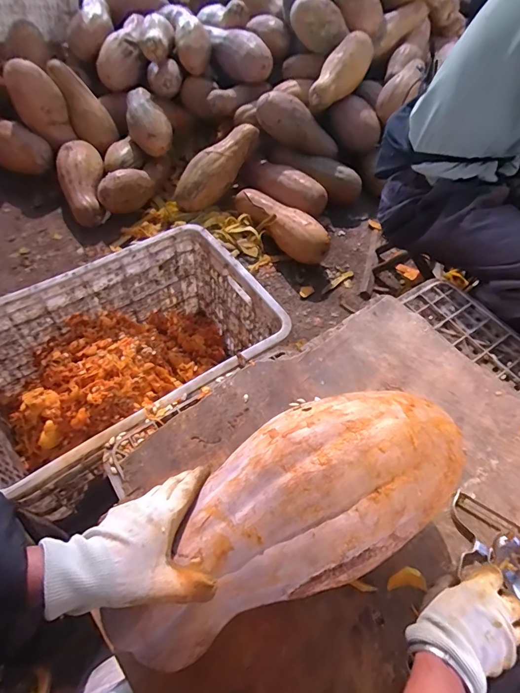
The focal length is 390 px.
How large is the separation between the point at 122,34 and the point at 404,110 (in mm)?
1013

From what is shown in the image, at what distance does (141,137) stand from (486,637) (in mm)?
1301

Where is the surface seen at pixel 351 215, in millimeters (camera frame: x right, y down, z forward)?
(299, -428, 1273)

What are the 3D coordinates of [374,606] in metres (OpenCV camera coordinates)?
(0.130, 0.296, 0.445)

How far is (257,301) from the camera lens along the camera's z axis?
0.735 meters

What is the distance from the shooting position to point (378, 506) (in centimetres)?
35.8

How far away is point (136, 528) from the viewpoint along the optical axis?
0.337 metres

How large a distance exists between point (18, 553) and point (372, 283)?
102.3 centimetres

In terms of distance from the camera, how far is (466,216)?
0.719 meters

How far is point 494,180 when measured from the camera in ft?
2.523

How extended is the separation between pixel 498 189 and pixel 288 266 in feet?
1.815

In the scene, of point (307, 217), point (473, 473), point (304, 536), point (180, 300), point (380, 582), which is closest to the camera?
point (304, 536)

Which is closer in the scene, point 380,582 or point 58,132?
point 380,582

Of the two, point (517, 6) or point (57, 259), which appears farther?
point (57, 259)

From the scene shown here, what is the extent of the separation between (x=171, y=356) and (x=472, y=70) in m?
0.755

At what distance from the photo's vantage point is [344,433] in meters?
0.372

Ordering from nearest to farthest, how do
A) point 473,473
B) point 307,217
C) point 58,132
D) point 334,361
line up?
point 473,473 < point 334,361 < point 307,217 < point 58,132

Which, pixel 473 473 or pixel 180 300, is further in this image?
pixel 180 300

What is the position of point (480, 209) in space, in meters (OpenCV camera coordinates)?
(0.402, -0.249, 0.709)

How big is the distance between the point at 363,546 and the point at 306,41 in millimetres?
1460

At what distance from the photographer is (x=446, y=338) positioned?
694mm

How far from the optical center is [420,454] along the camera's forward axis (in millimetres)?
376

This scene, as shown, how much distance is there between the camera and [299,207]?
1166mm
